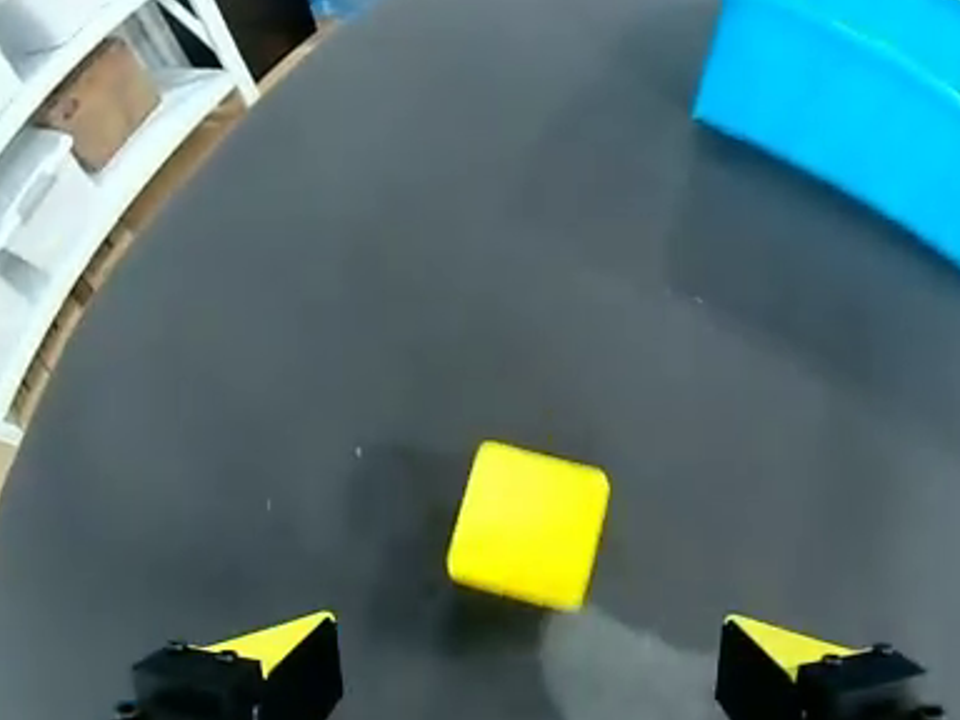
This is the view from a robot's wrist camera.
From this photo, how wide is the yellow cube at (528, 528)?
About 31 millimeters
